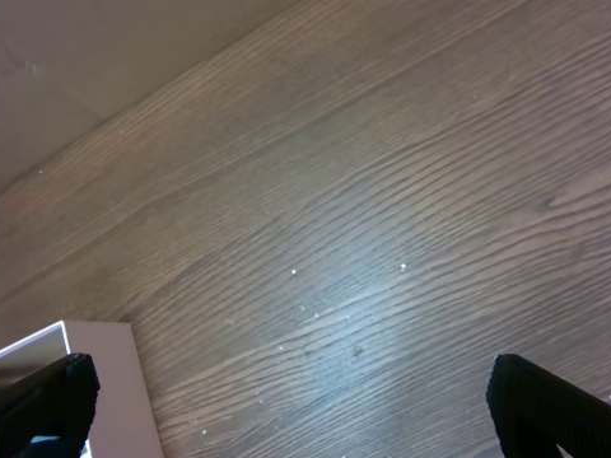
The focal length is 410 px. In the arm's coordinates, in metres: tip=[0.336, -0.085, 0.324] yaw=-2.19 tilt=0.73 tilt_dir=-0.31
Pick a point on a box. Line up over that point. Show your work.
Box: pixel (125, 431)
Going straight down, the gripper lands at: (377, 346)
Error right in the picture ≈ -0.242 m
Error up in the picture ≈ -0.083 m
Picture right, in the arm's axes = (cos(yaw), sin(yaw)) = (cos(-2.19), sin(-2.19)) = (-0.580, -0.814)
Picture up, in the arm's axes = (-sin(yaw), cos(yaw)) = (0.814, -0.580)
Move = error right * picture right + error up * picture up = -0.242 * (-0.580, -0.814) + (-0.083) * (0.814, -0.580) = (0.073, 0.245) m
New position = tip + move = (0.336, -0.085) + (0.073, 0.245) = (0.409, 0.160) m
Length of the move = sqrt(0.073^2 + 0.245^2) = 0.256 m
Lined up before moving (within 0.02 m)? 0.256 >= 0.02, so no
